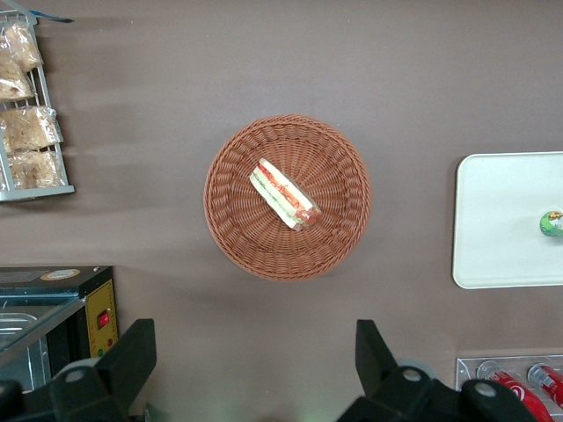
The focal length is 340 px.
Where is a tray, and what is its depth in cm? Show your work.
Pixel: (497, 221)
Edge pixels: (507, 153), (507, 287)
Apparent size = 287 − 153 = 134 px
Actual size ≈ 25.5 cm
Distance = focal length × actual size ÷ apparent size = 340 × 25.5 ÷ 134 = 64.7 cm
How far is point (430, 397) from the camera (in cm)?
9.5
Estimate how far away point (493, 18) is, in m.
0.58
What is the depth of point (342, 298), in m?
0.66
